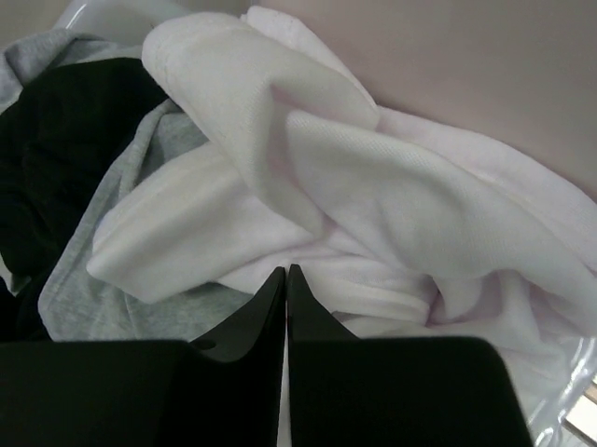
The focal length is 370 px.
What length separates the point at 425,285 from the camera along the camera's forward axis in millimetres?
140

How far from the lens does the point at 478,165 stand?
11.4 cm

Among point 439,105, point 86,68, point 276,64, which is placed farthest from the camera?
point 86,68

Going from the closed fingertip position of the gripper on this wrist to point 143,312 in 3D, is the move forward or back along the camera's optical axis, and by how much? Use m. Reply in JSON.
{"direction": "forward", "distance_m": 0.035}

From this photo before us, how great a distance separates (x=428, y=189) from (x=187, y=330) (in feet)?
0.442

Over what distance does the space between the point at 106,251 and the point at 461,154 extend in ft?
0.432

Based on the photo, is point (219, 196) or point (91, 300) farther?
point (91, 300)

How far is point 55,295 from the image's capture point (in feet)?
0.663

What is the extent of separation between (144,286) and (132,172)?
0.194 ft

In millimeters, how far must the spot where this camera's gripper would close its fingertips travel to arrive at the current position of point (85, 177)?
123

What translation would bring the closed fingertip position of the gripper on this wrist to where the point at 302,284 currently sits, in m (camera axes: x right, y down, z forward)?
(0.006, 0.000, -0.028)

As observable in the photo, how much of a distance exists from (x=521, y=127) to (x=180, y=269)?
131 millimetres

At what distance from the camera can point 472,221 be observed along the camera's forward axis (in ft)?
0.321

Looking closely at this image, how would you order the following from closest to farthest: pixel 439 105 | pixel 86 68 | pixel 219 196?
pixel 439 105
pixel 219 196
pixel 86 68

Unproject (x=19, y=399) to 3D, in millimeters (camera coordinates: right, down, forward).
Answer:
(-24, 15, 31)

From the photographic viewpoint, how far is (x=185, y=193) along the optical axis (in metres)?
0.143

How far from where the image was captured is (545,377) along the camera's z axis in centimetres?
12.8

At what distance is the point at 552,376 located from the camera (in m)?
0.128

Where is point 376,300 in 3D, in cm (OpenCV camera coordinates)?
(2.9, 2.8, 14.1)

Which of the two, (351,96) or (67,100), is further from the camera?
(67,100)

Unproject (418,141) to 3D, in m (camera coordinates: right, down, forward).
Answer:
(0.040, -0.029, 0.123)

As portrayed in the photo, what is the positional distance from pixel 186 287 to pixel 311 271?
0.177 ft

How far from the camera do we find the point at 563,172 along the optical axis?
4.24 inches

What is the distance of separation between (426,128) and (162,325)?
0.493ft

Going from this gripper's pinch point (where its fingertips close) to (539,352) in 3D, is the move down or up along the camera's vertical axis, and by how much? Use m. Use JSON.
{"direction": "down", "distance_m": 0.023}

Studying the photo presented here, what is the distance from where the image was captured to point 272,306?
0.101 metres

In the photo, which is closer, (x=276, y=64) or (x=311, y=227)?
(x=276, y=64)
